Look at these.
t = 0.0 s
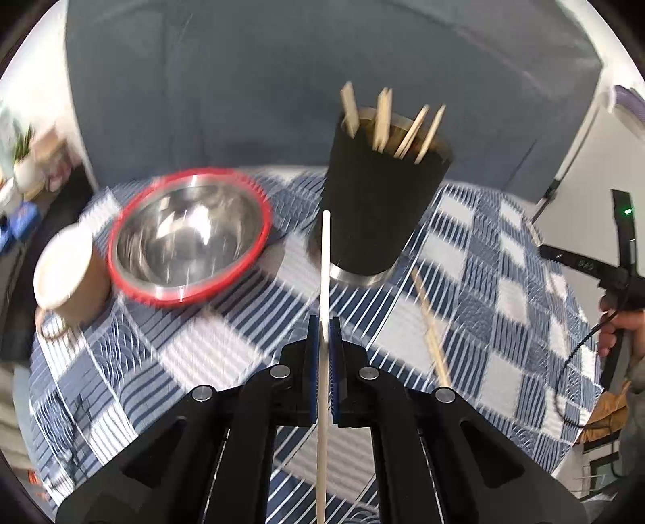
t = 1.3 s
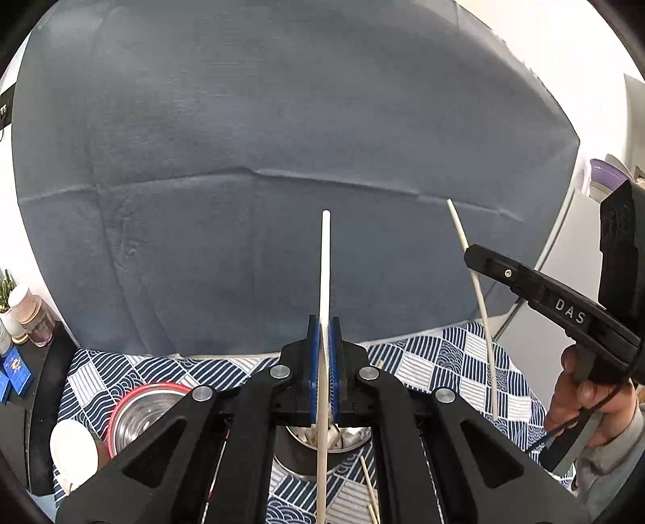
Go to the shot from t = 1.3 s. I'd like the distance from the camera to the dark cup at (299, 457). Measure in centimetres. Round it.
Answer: Roughly 19 centimeters.
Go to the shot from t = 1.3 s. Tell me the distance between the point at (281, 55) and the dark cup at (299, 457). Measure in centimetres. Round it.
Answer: Roughly 40 centimeters.
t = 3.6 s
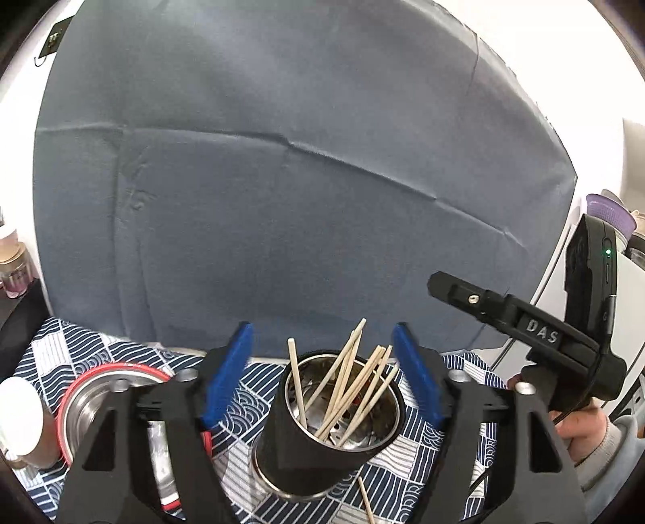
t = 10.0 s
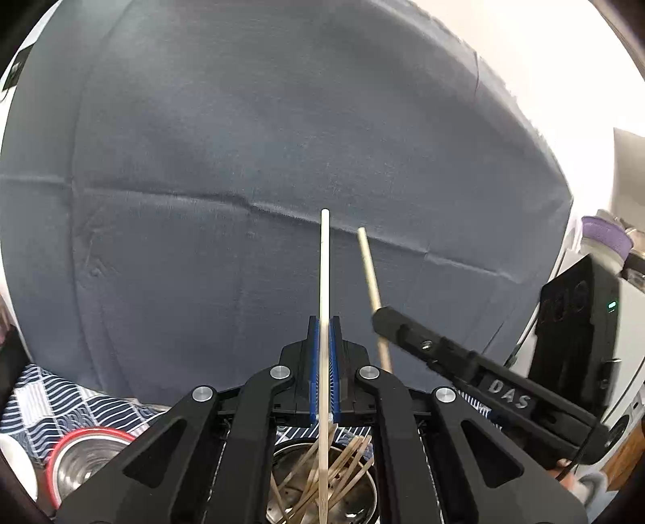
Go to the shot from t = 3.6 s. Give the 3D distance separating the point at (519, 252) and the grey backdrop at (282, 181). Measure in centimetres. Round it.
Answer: Roughly 52 centimeters.
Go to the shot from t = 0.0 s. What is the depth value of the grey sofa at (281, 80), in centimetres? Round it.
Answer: Roughly 27 centimeters.
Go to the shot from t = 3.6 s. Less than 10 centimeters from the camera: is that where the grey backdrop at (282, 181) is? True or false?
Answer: False.
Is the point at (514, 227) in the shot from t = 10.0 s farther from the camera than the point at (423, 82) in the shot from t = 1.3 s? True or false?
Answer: True.
